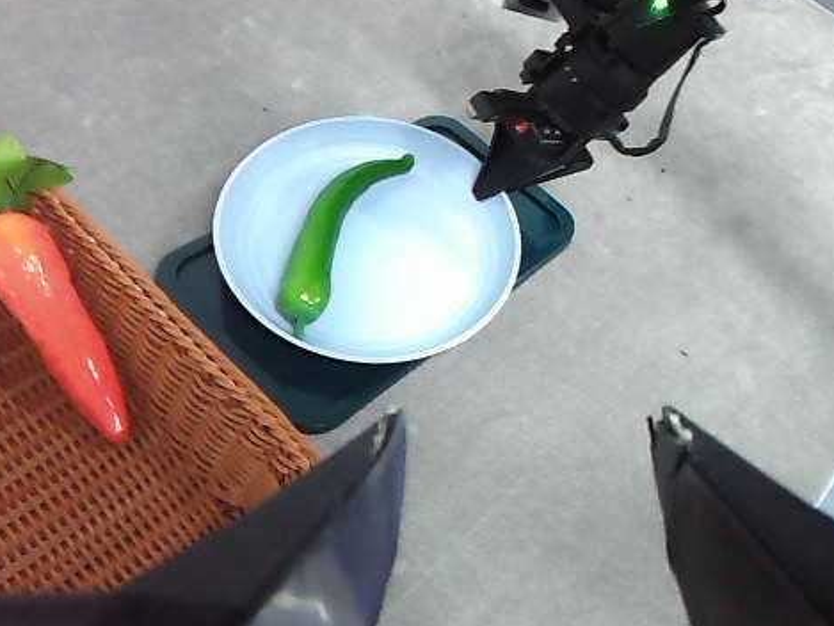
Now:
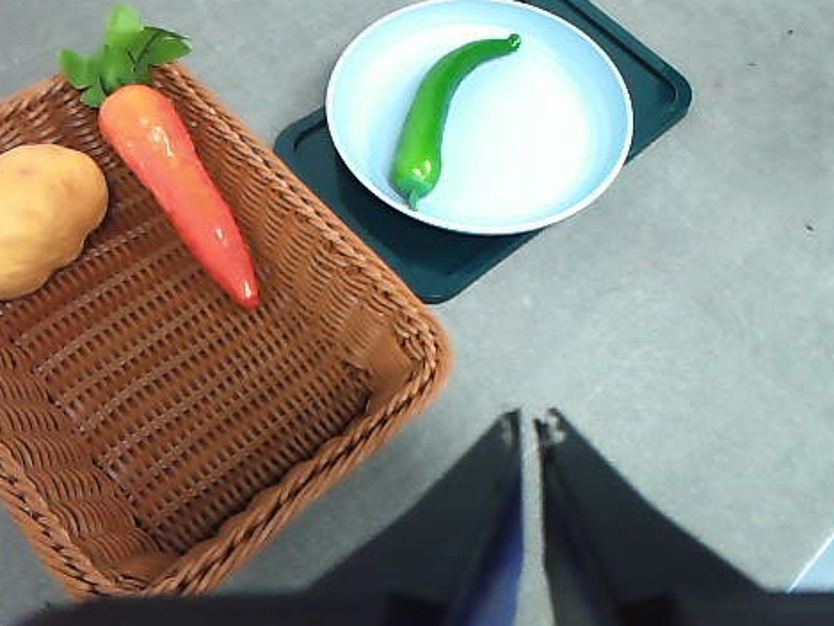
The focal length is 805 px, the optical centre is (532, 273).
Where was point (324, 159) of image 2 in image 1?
[209, 285]
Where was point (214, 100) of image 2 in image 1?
[94, 229]
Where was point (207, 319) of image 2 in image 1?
[71, 455]
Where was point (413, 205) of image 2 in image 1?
[300, 332]
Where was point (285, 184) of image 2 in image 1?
[164, 314]
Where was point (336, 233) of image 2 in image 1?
[216, 365]
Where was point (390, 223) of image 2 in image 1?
[275, 351]
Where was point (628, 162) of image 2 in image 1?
[516, 289]
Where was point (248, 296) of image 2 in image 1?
[117, 430]
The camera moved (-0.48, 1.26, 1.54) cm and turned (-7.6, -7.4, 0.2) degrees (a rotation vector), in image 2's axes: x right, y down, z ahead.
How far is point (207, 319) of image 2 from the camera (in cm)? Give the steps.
Same point in image 1: (71, 455)
Lens distortion: small
With the camera's turn undone = (71, 455) rotated by (7.6, 7.4, -0.2) degrees = (208, 339)
Disparity in y = 339 - 319 = 20 px
Pixels from centre = 339 - 273 = 66 px
Depth = (focal length * move down - pixels from centre * move ahead) / disparity = (805 * 1.26 - 66 * 1.54) / 20 = (1014.3 - 101.64) / 20 = 912.66 / 20 = 45.6 cm
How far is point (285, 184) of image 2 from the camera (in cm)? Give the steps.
Same point in image 1: (164, 314)
Lens distortion: small
With the camera's turn undone = (164, 314) rotated by (7.6, 7.4, -0.2) degrees = (283, 209)
Disparity in y = 209 - 184 = 25 px
Pixels from centre = 209 - 273 = -64 px
Depth = (focal length * move down - pixels from centre * move ahead) / disparity = (805 * 1.26 - (-64) * 1.54) / 25 = (1014.3 - (-98.56)) / 25 = 1112.86 / 25 = 44.5 cm
